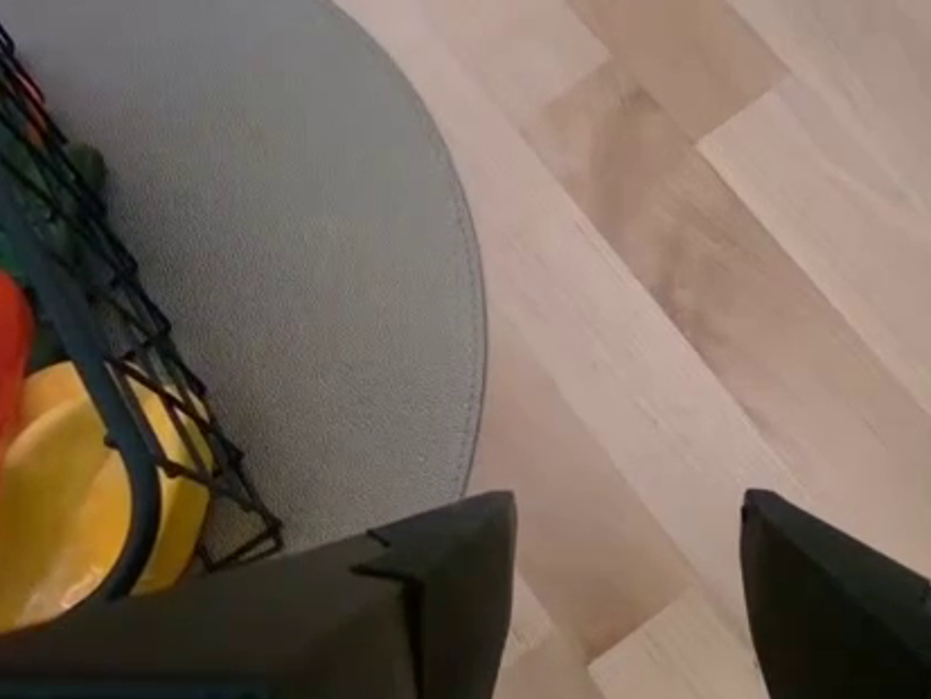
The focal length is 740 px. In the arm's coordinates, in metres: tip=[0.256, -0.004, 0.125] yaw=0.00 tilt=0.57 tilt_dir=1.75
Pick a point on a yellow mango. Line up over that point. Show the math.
Yellow mango: pixel (59, 508)
Spot straight below the gripper: (635, 546)
Error right in the image ≈ -0.154 m
Error up in the image ≈ 0.008 m
Image right, in the arm's axes = (cos(yaw), sin(yaw)) = (cos(0.00), sin(0.00)) = (1.000, 0.000)
Image up, in the arm's axes = (-sin(yaw), cos(yaw)) = (0.000, 1.000)
Move = error right × image right + error up × image up = -0.154 × (1.000, 0.000) + 0.008 × (0.000, 1.000) = (-0.154, 0.008) m
Goal = tip + move = (0.256, -0.004) + (-0.154, 0.008) = (0.102, 0.004) m
Length of the move = √((-0.154)² + 0.008²) = 0.154 m
Lined up before moving (within 0.02 m)? 0.154 ≥ 0.02, so no
